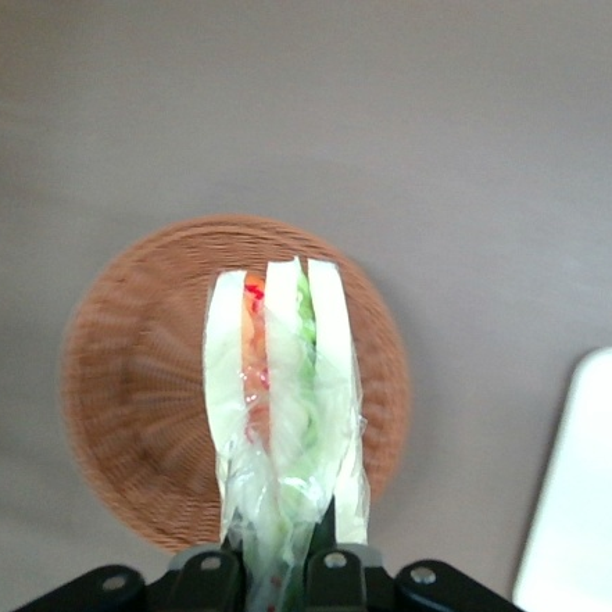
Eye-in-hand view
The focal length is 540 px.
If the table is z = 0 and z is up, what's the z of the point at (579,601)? 0.0 cm
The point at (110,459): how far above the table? 3.9 cm
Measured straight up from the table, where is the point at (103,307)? 4.6 cm
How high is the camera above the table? 48.3 cm
